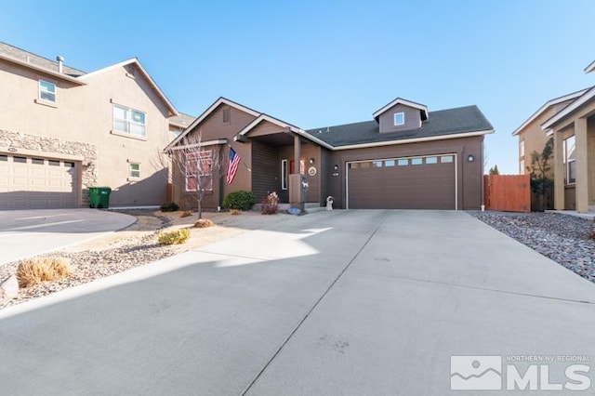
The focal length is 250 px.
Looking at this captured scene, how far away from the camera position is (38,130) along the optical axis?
11992 millimetres

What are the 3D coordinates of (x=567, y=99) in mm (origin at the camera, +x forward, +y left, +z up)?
(13430, -14569, 5341)

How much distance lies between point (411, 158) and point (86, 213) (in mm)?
15534

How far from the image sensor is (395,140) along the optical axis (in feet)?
41.9

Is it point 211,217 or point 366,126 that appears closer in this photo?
point 211,217

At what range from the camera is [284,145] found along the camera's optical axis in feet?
46.8

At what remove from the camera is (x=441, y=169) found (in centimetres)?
1220

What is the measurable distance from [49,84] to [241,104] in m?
9.53

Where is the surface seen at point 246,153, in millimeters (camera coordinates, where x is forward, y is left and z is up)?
(12625, 2569, 2239)

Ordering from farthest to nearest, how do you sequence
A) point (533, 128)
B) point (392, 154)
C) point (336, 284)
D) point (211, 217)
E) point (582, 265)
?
1. point (533, 128)
2. point (392, 154)
3. point (211, 217)
4. point (582, 265)
5. point (336, 284)

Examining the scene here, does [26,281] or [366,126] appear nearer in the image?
[26,281]

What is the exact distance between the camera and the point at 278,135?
12.1m

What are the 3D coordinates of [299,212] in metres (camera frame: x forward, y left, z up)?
(10.73, -0.10, -0.62)

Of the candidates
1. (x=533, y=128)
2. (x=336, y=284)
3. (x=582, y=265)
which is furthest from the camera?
(x=533, y=128)

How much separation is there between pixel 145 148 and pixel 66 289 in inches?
605

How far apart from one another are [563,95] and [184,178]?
70.1ft

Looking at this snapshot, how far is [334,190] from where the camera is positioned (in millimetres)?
14430

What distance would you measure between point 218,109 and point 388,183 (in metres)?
10.1

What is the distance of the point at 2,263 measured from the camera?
4289mm

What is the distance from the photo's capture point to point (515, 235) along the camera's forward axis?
19.8 ft

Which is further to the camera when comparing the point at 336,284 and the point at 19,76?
the point at 19,76

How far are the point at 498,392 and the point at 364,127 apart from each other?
16.1 metres

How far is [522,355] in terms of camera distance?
1.86 meters
